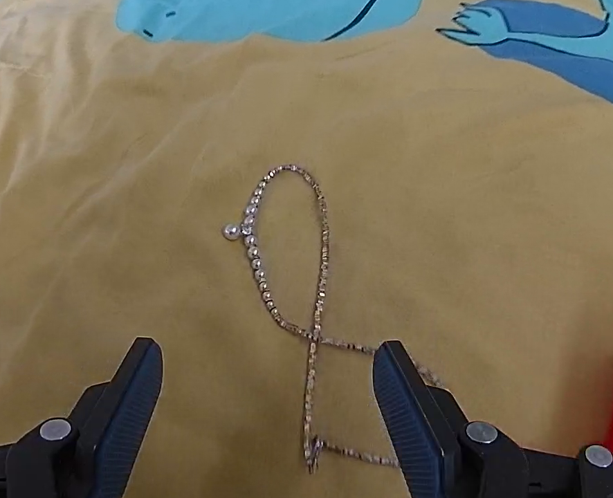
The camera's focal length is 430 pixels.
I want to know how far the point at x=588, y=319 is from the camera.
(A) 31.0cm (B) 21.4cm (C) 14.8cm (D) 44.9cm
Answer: C
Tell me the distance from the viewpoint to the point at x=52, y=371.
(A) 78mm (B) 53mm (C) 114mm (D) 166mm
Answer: D
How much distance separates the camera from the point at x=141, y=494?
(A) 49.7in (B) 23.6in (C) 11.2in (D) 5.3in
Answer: D
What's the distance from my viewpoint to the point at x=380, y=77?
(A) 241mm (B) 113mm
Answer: A
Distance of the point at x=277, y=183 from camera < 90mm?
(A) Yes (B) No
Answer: B
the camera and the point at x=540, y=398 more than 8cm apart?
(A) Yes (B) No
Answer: A
